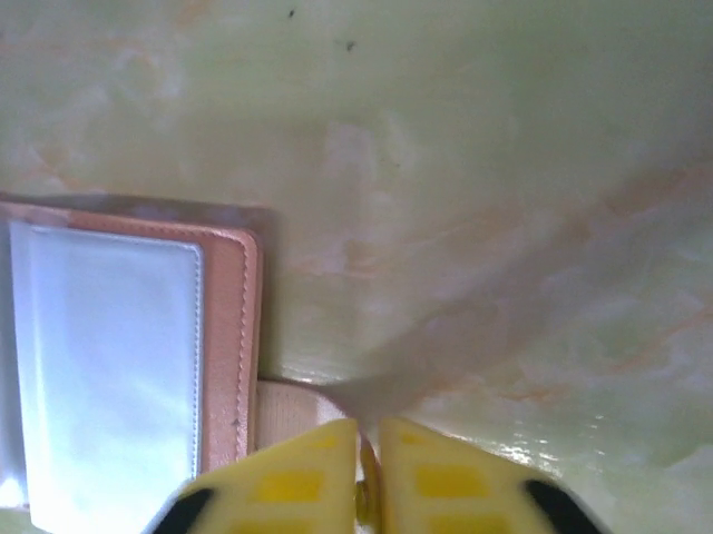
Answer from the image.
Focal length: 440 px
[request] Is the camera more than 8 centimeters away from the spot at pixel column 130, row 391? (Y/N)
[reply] Y
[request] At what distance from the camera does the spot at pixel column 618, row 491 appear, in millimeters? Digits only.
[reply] 103
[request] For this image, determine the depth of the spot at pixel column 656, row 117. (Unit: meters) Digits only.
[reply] 0.090
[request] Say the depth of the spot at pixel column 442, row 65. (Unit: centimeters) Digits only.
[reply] 9.8
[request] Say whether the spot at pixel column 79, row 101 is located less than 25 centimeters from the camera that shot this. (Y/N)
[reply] Y
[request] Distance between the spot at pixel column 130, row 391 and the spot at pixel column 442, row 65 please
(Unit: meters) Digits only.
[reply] 0.121
